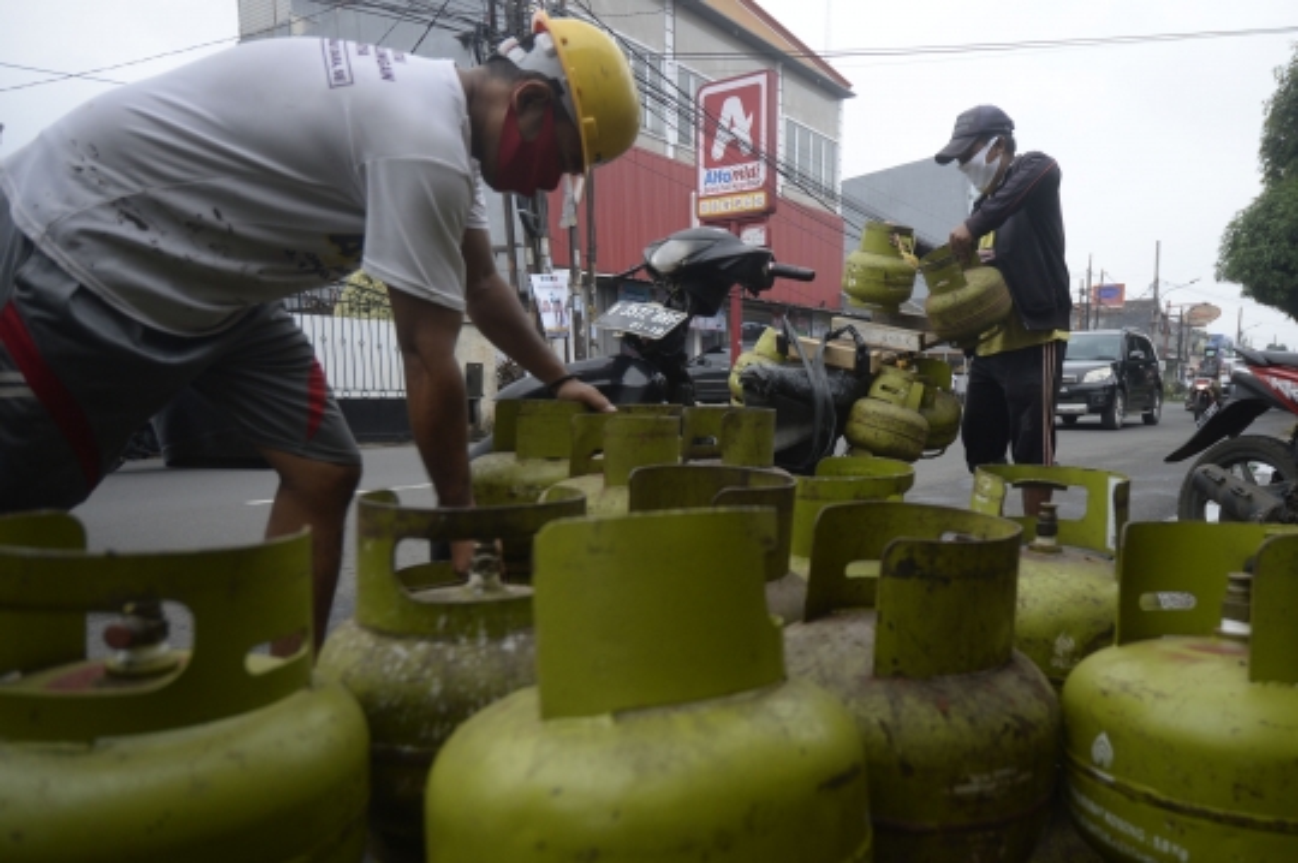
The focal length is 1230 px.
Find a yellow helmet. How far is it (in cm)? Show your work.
Pixel: (585, 82)
Edge pixels: (537, 13), (630, 145)
Size in pixels = sqrt((630 - 537)^2 + (145 - 13)^2) = 161 px
Actual size: about 26.9 cm
Distance from the camera = focal length * actual size / size in pixels = 1230 * 26.9 / 161 = 205.5 cm
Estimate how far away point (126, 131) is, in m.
1.903
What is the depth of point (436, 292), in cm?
189.2
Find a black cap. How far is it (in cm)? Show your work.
Pixel: (974, 131)
Edge pixels: (933, 157), (1003, 111)
Size in pixels = sqrt((1003 - 933)^2 + (157 - 111)^2) = 84 px
Actual size: about 22.2 cm
Distance from the camera = focal length * actual size / size in pixels = 1230 * 22.2 / 84 = 325.1 cm
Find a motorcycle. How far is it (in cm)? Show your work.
Pixel: (667, 330)
Edge pixels: (498, 393), (859, 388)
Size in pixels = sqrt((859 - 498)^2 + (393 - 388)^2) = 361 px
Actual size: about 94.3 cm
Distance from the camera = focal length * actual size / size in pixels = 1230 * 94.3 / 361 = 321.3 cm
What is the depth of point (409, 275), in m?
1.871
